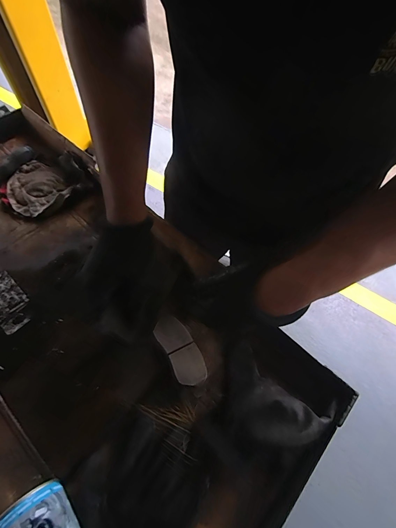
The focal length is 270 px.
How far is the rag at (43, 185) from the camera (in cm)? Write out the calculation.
Edges: (55, 169), (15, 212)
True size ~ 11.0 cm
Apparent size = sqrt((55 - 15)**2 + (212 - 169)**2) = 59 px
Depth = focal length * true size / apparent size = 270 * 11.0 / 59 = 50.3 cm
